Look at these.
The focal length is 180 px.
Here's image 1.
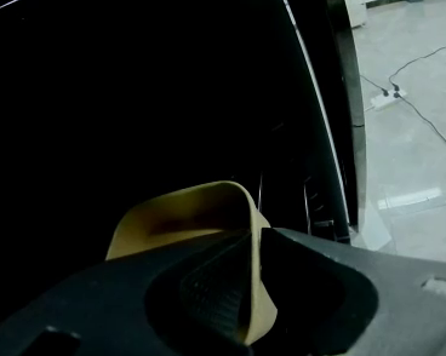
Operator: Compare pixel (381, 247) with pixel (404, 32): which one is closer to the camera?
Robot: pixel (381, 247)
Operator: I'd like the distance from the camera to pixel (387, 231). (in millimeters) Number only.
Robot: 565
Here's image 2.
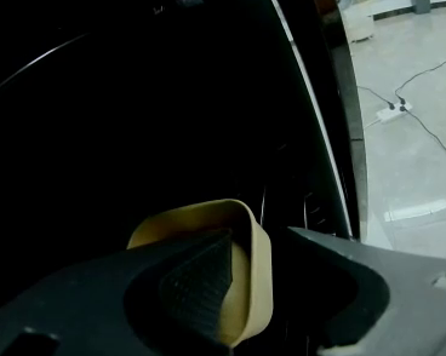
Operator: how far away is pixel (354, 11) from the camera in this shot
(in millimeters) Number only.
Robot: 1102
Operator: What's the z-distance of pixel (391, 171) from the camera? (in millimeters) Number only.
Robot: 665
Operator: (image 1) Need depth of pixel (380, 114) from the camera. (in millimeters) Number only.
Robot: 775
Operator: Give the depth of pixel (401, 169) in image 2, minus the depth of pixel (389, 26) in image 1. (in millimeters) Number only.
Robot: -330
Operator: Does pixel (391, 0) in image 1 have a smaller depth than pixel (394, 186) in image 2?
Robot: no
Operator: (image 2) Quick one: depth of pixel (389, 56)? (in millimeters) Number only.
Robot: 968
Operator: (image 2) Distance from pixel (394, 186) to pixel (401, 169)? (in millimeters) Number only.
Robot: 104
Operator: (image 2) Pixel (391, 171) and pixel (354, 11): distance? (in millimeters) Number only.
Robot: 1869
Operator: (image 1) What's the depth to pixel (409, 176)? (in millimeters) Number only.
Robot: 570
